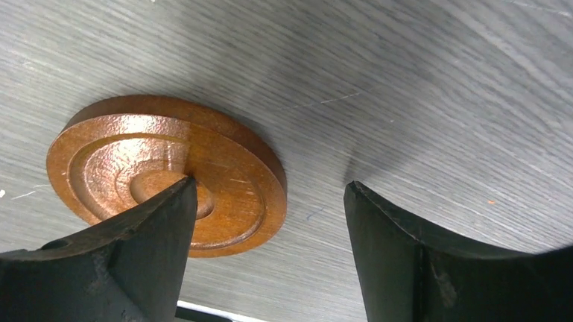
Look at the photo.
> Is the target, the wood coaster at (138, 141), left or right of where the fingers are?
left
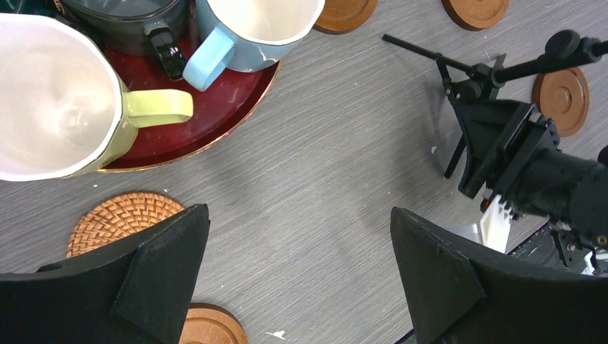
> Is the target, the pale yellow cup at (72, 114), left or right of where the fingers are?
left
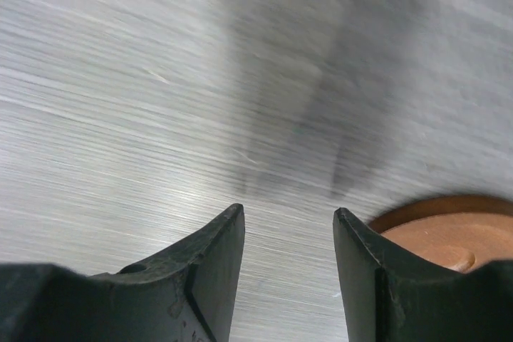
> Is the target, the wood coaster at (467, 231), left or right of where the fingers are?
right
